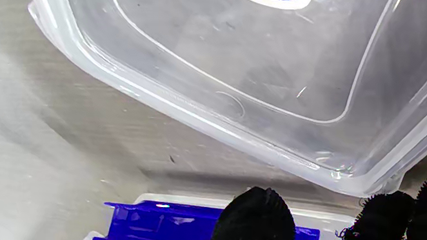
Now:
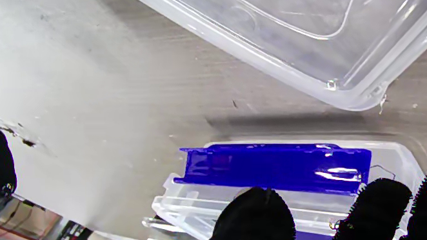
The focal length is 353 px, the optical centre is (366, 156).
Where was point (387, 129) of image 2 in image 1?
[343, 202]
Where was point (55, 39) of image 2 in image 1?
out of view
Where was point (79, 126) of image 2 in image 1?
[0, 158]
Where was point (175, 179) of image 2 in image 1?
[95, 239]
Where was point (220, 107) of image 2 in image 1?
[155, 160]
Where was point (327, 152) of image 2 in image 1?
hidden
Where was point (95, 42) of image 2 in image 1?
[8, 81]
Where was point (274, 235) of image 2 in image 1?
on the gripper
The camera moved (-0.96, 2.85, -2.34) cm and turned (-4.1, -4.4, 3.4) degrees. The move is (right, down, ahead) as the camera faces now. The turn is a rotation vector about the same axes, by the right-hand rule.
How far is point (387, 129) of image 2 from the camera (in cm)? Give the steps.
In image 1: (343, 202)
Lens distortion: small
With the camera's turn undone = (343, 202) rotated by (4.1, 4.4, -3.4) degrees = (372, 177)
Disparity in y = 177 − 129 = 48 px
Pixels from centre = 177 − 156 = 21 px
Depth = (focal length × move down − pixels from centre × move ahead) ÷ disparity = (353 × 2.85 − 21 × (-2.34)) ÷ 48 = (1006.05 − (-49.14)) ÷ 48 = 1055.19 ÷ 48 = 22.0 cm
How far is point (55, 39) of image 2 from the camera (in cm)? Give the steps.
In image 1: out of view, so can't triangulate
Depth ≈ 23.2 cm
